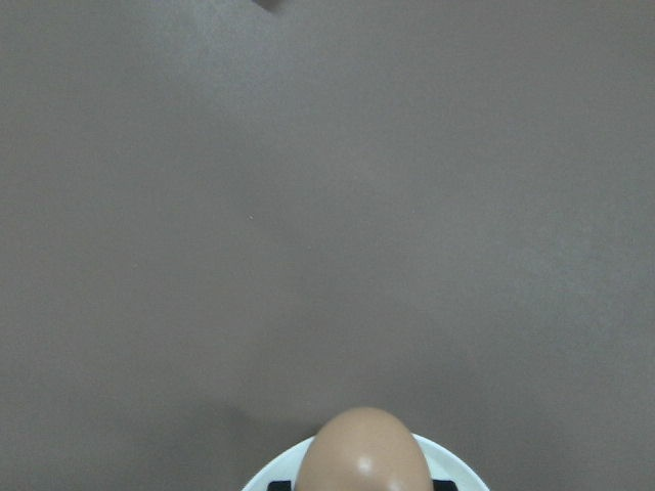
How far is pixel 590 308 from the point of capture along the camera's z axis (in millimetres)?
244

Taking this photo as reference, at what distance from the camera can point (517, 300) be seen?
9.49 inches

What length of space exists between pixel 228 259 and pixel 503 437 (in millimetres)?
159

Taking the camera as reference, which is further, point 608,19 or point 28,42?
point 608,19

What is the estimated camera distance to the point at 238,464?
0.22 meters

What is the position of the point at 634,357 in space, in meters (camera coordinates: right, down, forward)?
(0.157, 0.056, 0.243)

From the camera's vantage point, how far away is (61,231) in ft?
0.74

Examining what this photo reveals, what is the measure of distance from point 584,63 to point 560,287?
4.91 inches

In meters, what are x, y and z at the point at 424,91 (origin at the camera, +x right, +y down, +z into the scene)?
(0.050, -0.082, 0.250)

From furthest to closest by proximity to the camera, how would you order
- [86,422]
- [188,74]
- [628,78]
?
[628,78] → [188,74] → [86,422]

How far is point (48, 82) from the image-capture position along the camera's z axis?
232mm

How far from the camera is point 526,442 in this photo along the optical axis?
0.23 m

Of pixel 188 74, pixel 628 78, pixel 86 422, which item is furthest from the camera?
pixel 628 78

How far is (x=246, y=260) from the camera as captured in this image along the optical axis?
231 mm

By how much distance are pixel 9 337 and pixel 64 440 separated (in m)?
0.05

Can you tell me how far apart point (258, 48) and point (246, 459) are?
0.20m

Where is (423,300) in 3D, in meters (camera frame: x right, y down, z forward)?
(0.047, 0.026, 0.237)

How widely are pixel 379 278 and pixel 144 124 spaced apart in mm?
138

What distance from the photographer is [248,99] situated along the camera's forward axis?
240mm

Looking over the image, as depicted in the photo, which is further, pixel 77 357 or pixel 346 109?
pixel 346 109

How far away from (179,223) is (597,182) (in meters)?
0.22

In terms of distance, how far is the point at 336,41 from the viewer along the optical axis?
9.77 inches

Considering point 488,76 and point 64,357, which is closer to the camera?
point 64,357
